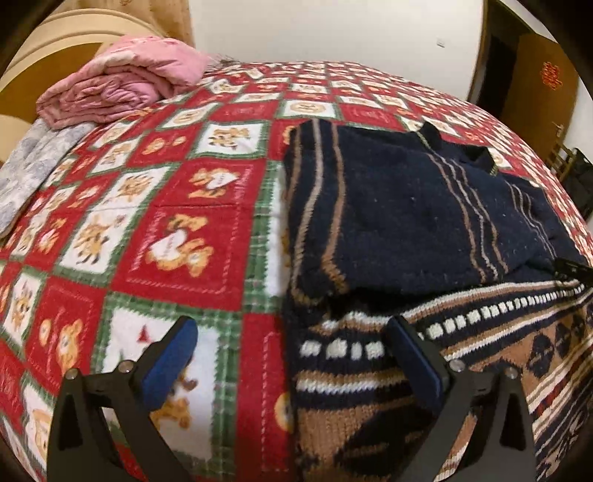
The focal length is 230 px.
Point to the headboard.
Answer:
(74,33)

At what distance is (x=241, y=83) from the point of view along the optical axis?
435mm

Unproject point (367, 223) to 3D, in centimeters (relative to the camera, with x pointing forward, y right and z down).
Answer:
(12.9, 4.6, -1.7)

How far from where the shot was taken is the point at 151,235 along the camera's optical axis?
0.147 metres

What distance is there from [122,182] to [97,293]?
14.9cm

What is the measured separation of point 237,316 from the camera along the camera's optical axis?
11.6 centimetres

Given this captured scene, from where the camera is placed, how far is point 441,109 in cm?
45.2

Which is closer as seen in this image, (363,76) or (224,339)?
(224,339)

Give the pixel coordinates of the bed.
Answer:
[178, 207]

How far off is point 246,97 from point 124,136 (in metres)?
0.236

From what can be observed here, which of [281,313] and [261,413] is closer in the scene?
[261,413]

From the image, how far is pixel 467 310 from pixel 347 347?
0.282ft

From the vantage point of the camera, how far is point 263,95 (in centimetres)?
35.6

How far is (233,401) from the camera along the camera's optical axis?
88mm

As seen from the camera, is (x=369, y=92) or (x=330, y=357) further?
(x=369, y=92)

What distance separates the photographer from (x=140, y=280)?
123 millimetres

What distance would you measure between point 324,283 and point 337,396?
0.050 m

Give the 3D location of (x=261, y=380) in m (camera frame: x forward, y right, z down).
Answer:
(0.096, -0.014, 0.061)

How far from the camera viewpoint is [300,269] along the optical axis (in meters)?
0.108

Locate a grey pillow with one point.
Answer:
(33, 167)
